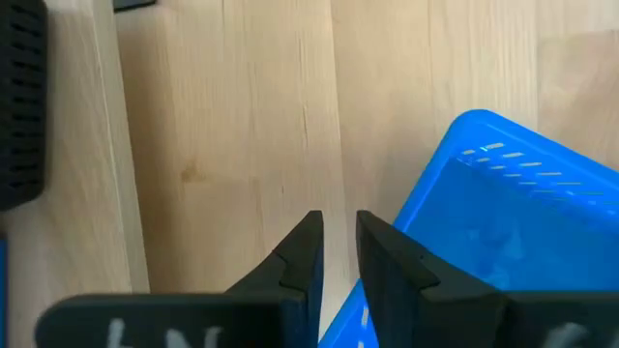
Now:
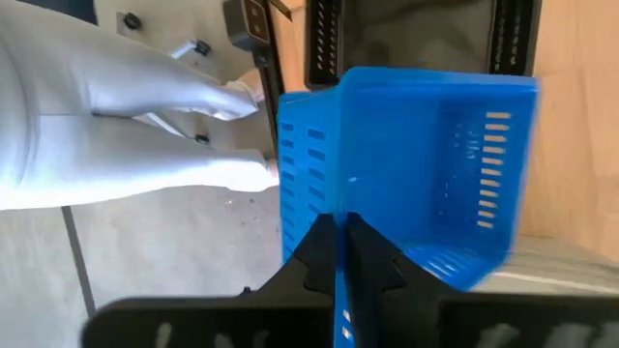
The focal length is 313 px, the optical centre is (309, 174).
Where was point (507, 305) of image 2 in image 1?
on the gripper
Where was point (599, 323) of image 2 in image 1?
on the gripper
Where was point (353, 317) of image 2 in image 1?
on the gripper
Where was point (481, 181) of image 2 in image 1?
out of view
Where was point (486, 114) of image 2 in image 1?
out of view
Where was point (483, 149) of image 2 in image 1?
out of view
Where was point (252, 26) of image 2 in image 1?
out of view
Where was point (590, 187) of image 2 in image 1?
out of view
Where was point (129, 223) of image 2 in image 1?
out of view
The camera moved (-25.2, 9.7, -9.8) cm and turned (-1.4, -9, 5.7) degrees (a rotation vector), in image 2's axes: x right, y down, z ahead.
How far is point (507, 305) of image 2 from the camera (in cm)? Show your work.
In image 1: it moves with the camera, so can't triangulate
Depth ≈ 3.4 cm
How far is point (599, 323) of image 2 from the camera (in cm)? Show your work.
In image 1: it moves with the camera, so can't triangulate
Depth ≈ 3.4 cm
